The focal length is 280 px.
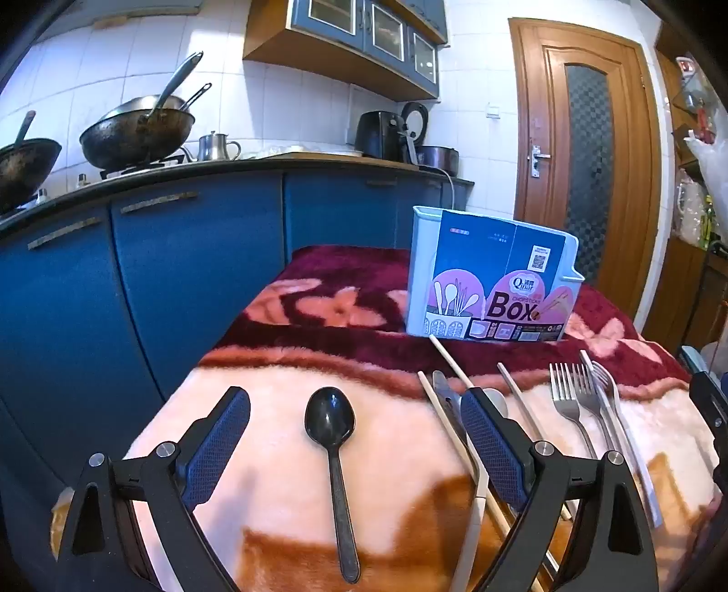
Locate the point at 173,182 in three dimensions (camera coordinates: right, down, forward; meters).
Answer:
(-0.326, -0.229, 0.380)

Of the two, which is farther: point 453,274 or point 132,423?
point 132,423

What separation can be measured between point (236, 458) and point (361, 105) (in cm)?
164.6

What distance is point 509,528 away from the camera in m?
0.089

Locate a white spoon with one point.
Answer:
(499, 398)

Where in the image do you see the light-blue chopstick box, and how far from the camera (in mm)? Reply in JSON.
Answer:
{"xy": [492, 278], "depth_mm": 222}

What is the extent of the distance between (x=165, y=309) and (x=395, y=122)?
1150 mm

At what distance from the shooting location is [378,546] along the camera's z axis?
0.309 feet

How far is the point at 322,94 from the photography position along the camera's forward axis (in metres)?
1.046

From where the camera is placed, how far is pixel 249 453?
0.459 feet

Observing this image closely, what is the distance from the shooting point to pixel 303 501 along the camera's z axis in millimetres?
116

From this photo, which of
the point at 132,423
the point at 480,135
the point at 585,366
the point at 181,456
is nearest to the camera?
the point at 181,456

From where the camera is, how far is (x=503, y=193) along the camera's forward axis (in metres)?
1.296

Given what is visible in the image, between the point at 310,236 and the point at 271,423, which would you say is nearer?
the point at 271,423

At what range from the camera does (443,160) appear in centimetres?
125.0

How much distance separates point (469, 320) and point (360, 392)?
12.5 cm

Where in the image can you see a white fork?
(610,396)

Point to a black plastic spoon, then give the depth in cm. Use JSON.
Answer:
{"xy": [334, 455], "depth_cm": 13.7}

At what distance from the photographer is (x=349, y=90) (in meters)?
1.141

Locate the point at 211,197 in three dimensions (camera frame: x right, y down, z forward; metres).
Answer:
(-0.277, -0.217, 0.451)

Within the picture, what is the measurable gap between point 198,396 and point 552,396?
269 mm
